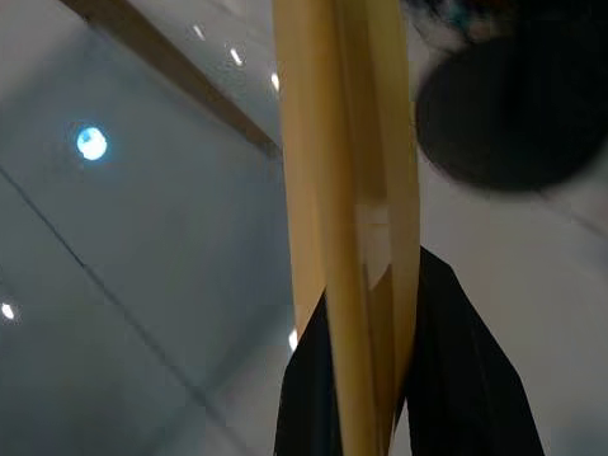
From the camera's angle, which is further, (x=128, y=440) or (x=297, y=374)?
(x=128, y=440)

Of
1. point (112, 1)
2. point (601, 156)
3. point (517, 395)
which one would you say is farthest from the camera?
point (601, 156)

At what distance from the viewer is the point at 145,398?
33.55 inches

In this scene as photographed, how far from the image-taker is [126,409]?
0.85 m

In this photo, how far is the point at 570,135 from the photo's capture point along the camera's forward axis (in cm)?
80.5

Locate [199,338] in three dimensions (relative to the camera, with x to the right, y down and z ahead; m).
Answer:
(-0.168, 0.178, 0.855)

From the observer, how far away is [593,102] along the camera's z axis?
0.81 meters

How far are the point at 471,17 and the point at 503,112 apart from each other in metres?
0.22

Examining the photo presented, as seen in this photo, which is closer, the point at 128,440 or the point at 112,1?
the point at 112,1

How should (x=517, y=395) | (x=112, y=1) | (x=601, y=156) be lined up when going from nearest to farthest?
1. (x=517, y=395)
2. (x=112, y=1)
3. (x=601, y=156)

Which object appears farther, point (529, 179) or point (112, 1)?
point (529, 179)

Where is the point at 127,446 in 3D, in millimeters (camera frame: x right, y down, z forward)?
(-277, 343, 843)

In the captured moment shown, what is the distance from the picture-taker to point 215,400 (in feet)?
2.71

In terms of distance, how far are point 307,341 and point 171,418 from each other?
83.8 cm

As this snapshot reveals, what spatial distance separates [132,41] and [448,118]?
0.51 m

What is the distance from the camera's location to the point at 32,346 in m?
0.92

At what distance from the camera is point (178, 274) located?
2.958 ft

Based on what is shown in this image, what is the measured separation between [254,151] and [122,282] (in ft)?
1.09

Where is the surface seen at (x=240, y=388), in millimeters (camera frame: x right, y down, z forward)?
(-97, 247, 817)

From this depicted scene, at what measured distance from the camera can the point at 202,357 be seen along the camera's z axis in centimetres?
84.4

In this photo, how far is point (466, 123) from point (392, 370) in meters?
0.83

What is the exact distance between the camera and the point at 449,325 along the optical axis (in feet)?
0.24

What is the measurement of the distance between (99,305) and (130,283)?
6.5 centimetres
